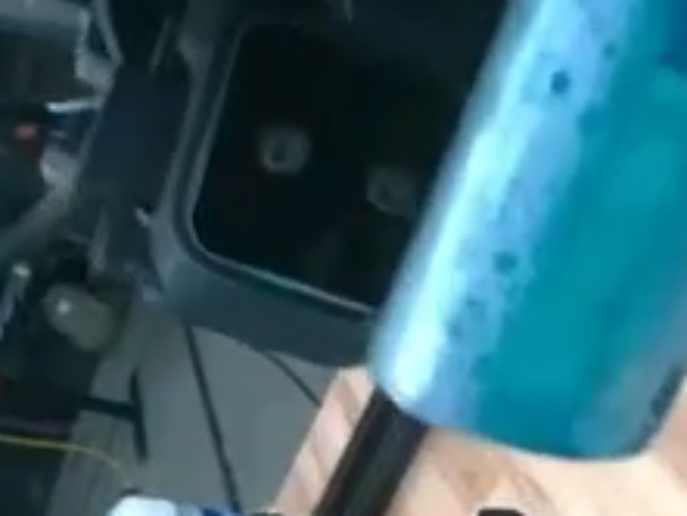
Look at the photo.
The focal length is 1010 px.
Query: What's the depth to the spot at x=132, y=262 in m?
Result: 0.168
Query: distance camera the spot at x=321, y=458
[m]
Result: 0.923
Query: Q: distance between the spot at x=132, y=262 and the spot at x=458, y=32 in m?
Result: 0.064
